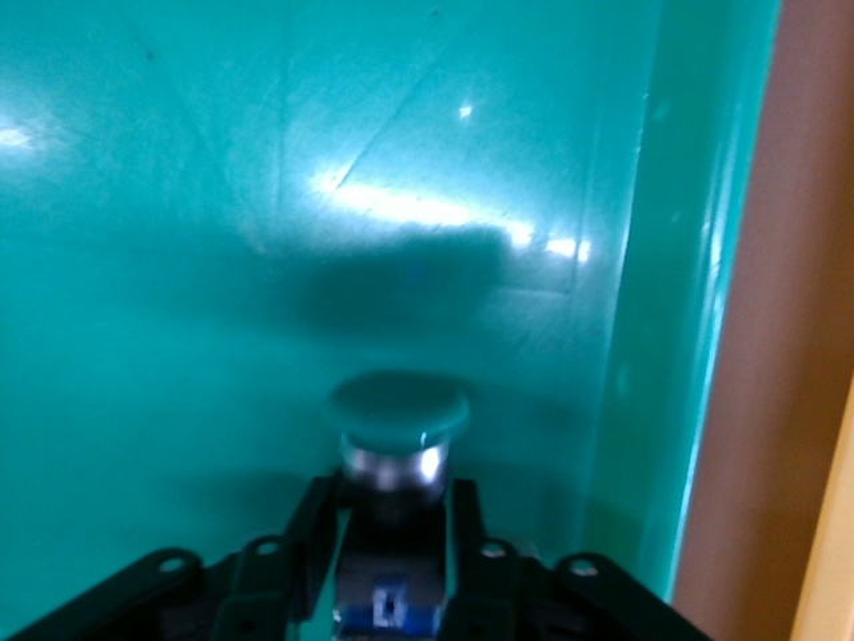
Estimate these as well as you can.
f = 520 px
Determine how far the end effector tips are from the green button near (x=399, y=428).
4.5 cm
